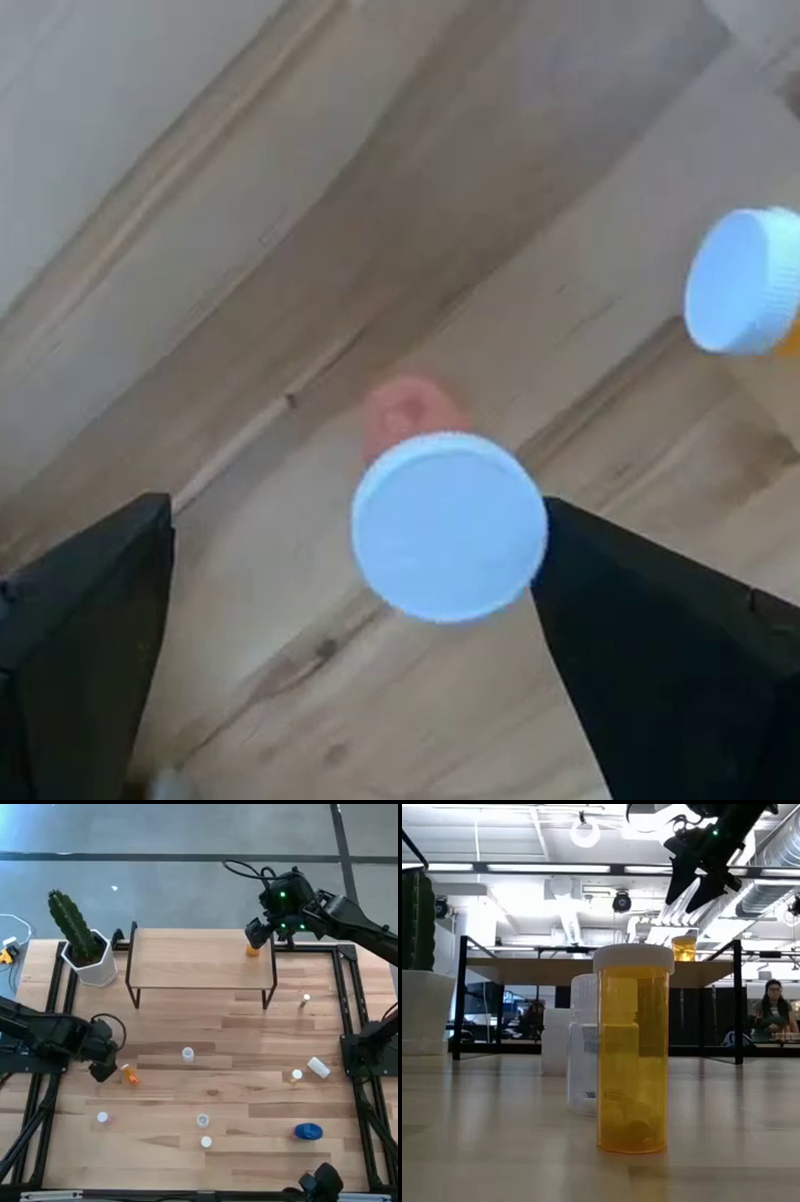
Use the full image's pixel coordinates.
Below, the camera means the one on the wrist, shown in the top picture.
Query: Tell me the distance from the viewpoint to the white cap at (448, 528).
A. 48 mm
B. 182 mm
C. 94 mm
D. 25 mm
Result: C.
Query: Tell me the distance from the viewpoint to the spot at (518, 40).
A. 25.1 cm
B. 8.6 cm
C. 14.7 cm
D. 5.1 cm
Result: C.
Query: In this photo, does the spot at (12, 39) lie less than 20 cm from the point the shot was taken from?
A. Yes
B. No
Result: A.
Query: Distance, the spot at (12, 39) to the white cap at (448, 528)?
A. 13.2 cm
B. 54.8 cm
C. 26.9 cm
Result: A.
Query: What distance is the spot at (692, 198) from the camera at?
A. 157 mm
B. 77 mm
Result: A.
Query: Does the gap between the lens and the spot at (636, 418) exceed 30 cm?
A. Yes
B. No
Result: B.
